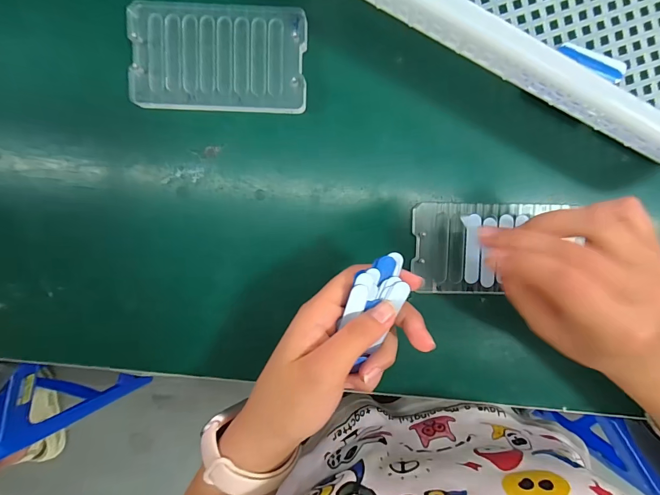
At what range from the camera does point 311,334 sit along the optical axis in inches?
7.74

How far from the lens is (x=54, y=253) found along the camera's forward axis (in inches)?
11.31

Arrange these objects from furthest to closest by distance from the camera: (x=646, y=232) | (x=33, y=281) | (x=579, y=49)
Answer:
(x=33, y=281) > (x=579, y=49) > (x=646, y=232)

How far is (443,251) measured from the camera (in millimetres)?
257

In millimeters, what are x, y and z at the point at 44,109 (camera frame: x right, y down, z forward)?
(-211, -103, 282)

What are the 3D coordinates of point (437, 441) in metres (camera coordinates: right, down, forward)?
(0.077, 0.137, 0.241)

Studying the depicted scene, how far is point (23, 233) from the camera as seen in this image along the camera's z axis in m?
0.29

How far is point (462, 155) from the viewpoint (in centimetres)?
26.5

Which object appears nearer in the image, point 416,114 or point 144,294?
point 416,114

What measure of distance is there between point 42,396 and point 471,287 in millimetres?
1271

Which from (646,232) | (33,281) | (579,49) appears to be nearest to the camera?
(646,232)

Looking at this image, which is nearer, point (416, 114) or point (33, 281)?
point (416, 114)

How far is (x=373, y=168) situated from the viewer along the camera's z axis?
0.27 meters

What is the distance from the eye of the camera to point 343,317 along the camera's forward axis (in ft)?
0.66

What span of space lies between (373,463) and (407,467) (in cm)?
2.1

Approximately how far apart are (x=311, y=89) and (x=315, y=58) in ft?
0.07

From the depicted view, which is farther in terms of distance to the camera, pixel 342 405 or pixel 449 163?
pixel 342 405

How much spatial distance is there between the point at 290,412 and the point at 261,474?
0.06m

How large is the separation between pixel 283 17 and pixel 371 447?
30.1 cm

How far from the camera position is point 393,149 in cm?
26.4

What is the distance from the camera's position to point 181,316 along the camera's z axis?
0.948ft

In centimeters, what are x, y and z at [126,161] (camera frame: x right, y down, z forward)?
(-15.2, -6.5, 28.2)

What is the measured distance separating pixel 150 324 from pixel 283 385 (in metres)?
0.15
